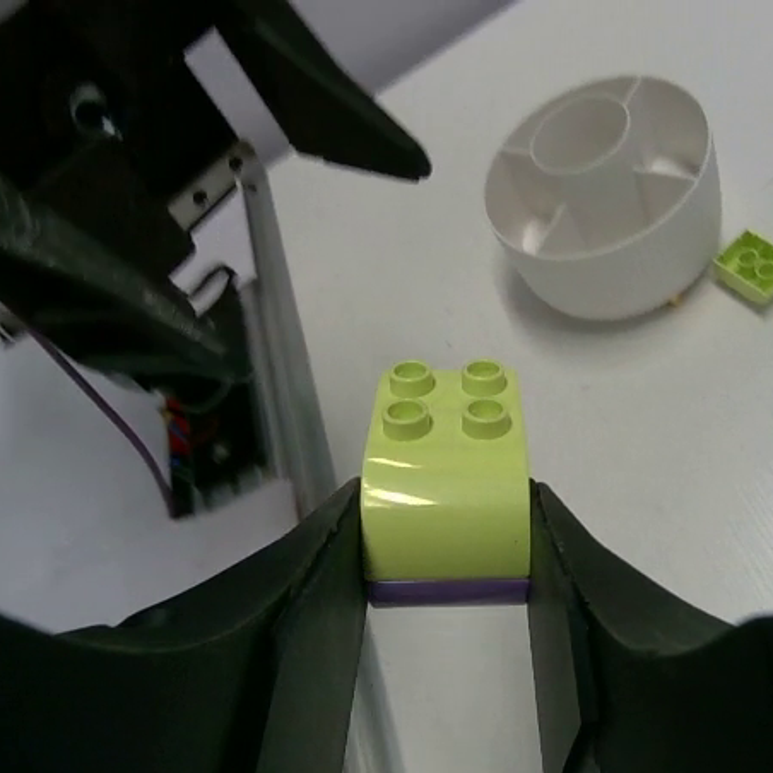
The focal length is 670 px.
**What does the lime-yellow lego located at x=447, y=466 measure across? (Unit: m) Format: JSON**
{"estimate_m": 0.033}

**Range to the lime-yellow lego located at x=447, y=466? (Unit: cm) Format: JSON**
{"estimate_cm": 13.3}

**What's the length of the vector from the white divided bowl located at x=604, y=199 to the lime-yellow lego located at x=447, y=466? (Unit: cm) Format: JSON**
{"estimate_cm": 31.6}

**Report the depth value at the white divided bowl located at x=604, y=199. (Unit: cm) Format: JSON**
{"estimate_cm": 40.3}

